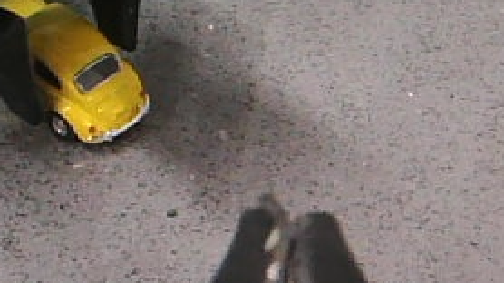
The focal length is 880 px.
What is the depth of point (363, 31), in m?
0.529
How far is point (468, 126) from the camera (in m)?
0.484
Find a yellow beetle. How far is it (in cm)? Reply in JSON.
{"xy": [91, 86], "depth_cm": 41.7}
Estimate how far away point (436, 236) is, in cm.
42.6
